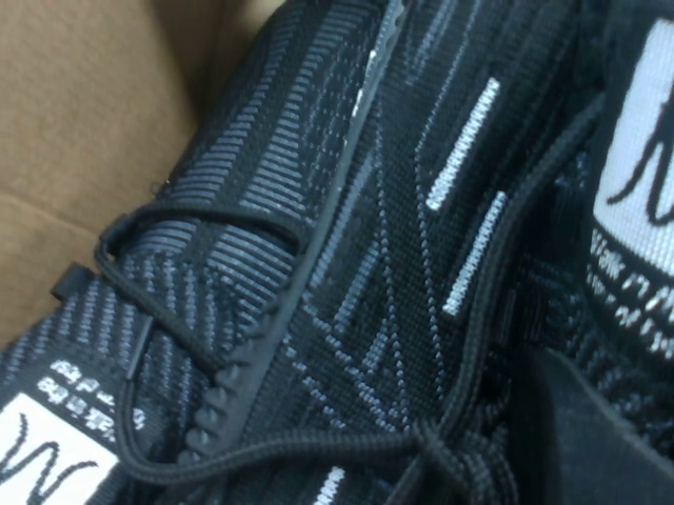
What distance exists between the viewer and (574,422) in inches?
3.38

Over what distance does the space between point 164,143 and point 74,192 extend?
50mm

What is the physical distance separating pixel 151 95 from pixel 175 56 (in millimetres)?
21

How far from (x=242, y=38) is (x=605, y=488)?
23.5cm

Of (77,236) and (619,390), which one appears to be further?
(77,236)

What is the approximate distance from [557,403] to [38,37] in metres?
0.169

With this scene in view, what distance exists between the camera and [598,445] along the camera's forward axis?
0.264ft

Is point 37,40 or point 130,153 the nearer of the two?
point 37,40

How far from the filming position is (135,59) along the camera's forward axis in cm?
22.3

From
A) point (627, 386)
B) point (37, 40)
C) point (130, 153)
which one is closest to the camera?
point (627, 386)

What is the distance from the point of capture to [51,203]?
0.630 ft

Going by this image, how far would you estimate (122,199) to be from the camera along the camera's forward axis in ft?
0.726

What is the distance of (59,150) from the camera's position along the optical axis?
19.3 centimetres

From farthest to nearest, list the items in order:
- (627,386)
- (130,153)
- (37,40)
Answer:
(130,153)
(37,40)
(627,386)

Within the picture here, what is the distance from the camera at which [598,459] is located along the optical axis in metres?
0.077

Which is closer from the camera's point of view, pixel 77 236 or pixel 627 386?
pixel 627 386

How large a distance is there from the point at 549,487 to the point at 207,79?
22.9 centimetres

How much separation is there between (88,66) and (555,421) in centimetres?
17.8

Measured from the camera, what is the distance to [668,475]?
7.9 centimetres

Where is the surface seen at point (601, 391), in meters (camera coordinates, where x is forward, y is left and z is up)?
(0.096, -0.040, -0.019)

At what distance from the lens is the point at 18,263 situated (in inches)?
7.18

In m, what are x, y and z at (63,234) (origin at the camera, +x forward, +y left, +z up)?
(0.198, 0.083, 0.010)

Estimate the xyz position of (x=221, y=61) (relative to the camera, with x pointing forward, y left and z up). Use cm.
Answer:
(26.4, 4.6, 8.4)
